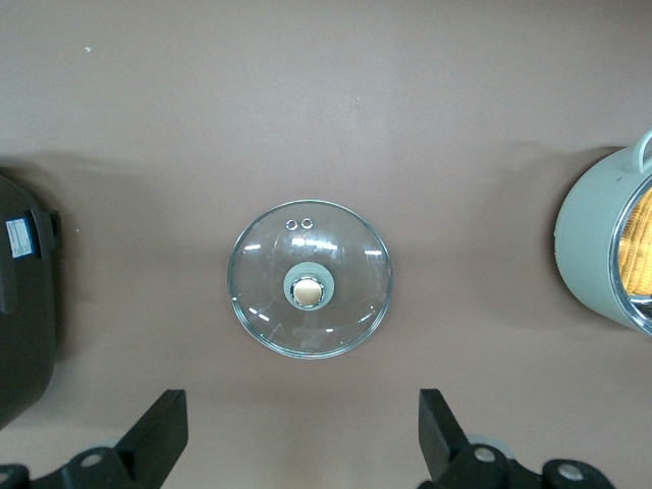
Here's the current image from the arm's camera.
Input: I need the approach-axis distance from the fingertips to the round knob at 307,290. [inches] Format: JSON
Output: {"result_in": 14.7}
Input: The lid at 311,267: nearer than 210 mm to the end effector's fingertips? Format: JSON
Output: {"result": false}
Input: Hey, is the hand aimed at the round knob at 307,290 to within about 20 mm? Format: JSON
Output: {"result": false}
